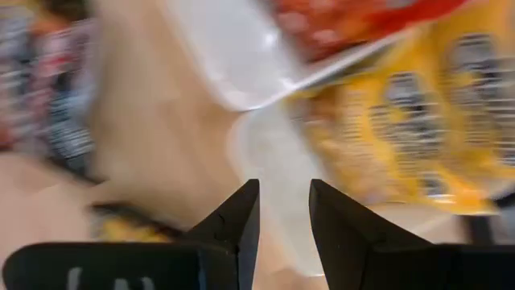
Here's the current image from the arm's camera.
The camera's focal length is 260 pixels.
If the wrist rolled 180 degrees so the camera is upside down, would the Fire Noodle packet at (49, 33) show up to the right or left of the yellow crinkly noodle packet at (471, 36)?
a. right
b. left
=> a
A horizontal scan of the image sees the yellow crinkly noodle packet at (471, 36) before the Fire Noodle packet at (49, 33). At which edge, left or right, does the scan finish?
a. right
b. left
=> b
